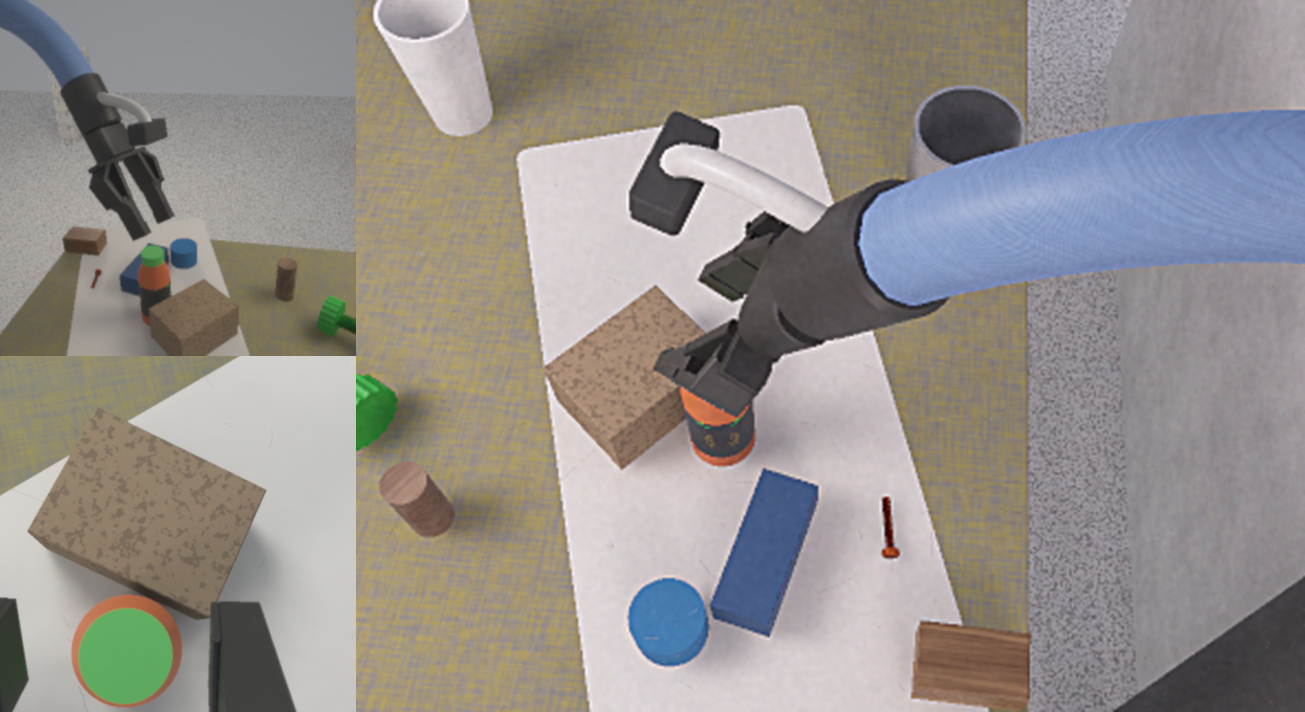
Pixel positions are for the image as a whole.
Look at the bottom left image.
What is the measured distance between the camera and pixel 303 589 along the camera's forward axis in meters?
0.269

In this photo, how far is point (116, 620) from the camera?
5.84 inches

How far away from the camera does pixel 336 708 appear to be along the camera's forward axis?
257 mm

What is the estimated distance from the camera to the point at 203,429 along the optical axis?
28.3 centimetres

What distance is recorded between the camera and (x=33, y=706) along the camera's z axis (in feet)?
0.796

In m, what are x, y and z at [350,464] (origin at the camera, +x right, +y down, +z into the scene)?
(0.110, -0.044, 0.288)

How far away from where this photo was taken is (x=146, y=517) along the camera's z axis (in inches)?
8.54

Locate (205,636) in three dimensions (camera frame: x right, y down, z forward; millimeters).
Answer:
(15, 58, 258)

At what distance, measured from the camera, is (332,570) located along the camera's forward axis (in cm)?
27.3

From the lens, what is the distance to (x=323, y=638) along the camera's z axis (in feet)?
0.866

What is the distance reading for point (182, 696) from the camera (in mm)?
250
